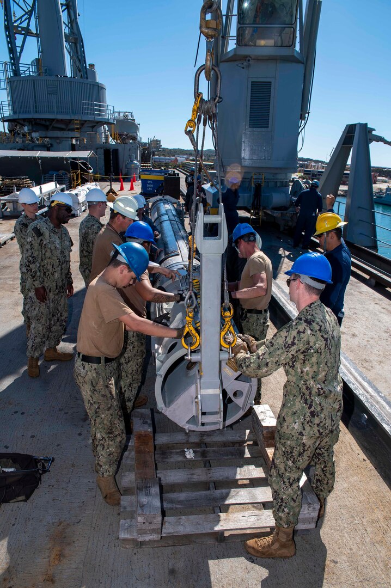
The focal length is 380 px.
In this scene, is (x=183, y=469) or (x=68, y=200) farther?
(x=68, y=200)

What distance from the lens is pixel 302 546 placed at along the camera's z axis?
8.32 feet

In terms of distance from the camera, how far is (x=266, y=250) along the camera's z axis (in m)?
9.58

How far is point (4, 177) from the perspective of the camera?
15.6 meters

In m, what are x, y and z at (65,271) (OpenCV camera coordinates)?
(-1.58, -0.27, 4.64)

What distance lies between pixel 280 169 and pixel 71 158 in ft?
32.9

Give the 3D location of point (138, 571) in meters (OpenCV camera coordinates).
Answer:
(-0.35, 1.71, 2.35)

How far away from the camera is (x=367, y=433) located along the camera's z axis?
11.3ft

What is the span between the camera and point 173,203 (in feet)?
28.5

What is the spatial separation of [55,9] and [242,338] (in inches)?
1017

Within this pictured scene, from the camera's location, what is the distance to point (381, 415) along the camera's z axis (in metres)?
3.38

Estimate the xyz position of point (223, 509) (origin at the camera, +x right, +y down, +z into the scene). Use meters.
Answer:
(0.21, 1.59, 2.81)

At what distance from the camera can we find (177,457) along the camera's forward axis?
9.97 feet

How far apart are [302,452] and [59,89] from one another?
2559cm

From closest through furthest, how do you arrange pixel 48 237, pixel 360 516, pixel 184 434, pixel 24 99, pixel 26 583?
pixel 26 583, pixel 360 516, pixel 184 434, pixel 48 237, pixel 24 99

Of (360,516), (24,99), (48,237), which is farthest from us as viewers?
(24,99)

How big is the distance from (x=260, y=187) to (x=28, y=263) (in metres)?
7.77

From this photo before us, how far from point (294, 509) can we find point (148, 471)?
103cm

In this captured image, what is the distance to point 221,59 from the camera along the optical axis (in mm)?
10289

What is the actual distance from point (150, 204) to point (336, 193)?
219 inches

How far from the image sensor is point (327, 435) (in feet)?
7.86

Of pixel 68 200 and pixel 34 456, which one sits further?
pixel 68 200

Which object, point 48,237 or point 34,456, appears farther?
point 48,237
